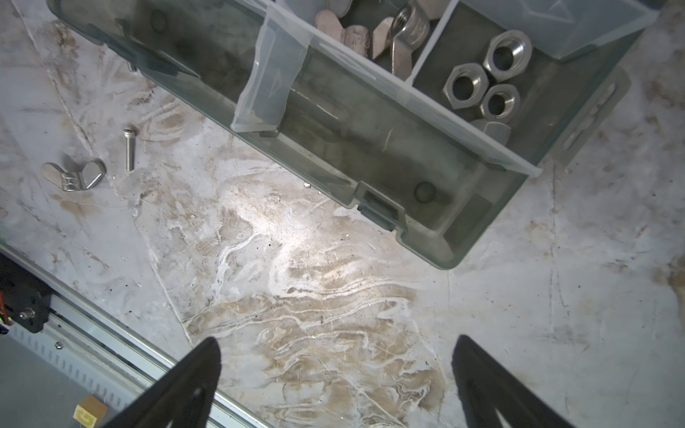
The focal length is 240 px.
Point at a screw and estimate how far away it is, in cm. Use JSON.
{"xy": [129, 148], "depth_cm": 21.8}
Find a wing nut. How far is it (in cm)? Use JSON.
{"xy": [72, 176], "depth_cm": 22.5}
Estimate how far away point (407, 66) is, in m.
0.16
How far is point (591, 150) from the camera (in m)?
0.15
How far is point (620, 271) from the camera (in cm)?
16.7
